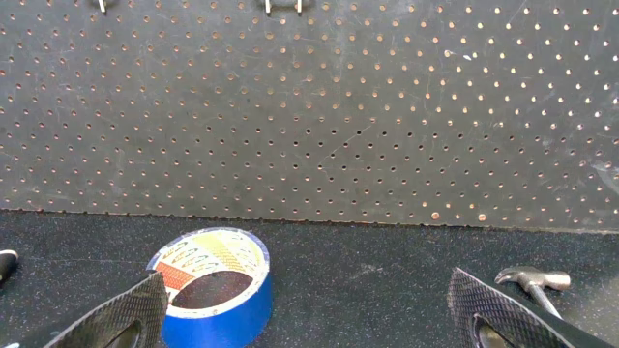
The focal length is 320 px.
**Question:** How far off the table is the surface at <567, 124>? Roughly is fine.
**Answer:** It's 0.12 meters up.

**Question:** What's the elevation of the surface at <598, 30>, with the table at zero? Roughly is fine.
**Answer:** It's 0.20 meters up.

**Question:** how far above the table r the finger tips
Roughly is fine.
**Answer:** I'd estimate 0.15 meters.

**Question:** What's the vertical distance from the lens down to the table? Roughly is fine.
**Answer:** It's 0.23 meters up.

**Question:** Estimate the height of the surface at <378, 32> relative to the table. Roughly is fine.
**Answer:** Its height is 0.19 meters.

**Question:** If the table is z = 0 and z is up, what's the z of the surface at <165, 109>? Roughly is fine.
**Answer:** It's 0.12 meters up.

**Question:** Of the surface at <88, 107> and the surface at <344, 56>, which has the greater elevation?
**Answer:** The surface at <344, 56> is higher.

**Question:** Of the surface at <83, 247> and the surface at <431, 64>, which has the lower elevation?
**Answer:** It's the surface at <83, 247>.

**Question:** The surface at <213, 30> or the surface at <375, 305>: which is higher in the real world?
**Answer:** The surface at <213, 30> is higher.

